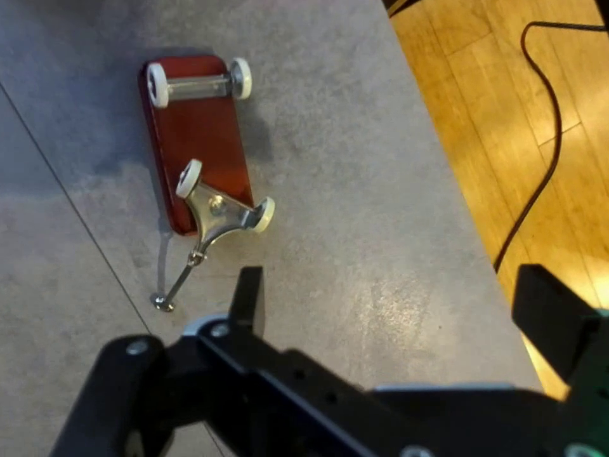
checking depth order, the white wheels seen at (157, 84) or the tabletop seen at (336, 158) nearer the camera?
Options: the white wheels | the tabletop
the white wheels
Report the depth value at the spot at pixel (543, 281).
Options: 14.2 cm | 7.8 cm
14.2 cm
In this picture, how far from the camera is the spot at pixel (143, 345)?
Options: 42.0 cm | 21.2 cm | 10.7 cm
10.7 cm
